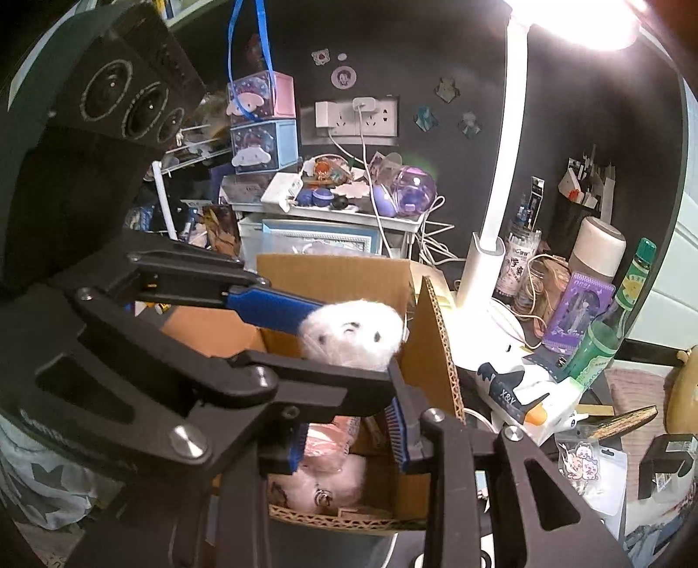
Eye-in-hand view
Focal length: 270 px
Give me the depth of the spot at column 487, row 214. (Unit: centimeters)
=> 31.3cm.
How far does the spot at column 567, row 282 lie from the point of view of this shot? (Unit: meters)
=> 0.305m.
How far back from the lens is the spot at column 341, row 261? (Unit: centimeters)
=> 21.1cm.
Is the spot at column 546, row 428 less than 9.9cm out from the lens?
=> No.
